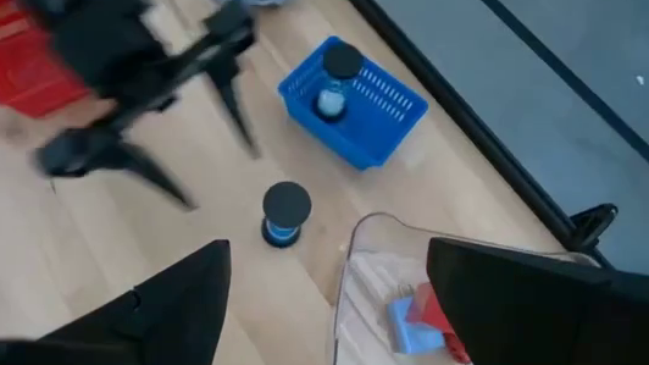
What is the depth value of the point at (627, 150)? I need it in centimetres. 167.9 cm.
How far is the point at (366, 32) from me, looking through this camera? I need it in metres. 0.592 m.
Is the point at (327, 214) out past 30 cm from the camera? Yes.
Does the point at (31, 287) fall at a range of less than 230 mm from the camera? No.
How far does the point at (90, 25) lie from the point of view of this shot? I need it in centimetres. 23.5 cm.
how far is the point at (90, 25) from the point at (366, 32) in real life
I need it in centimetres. 43.0 cm.
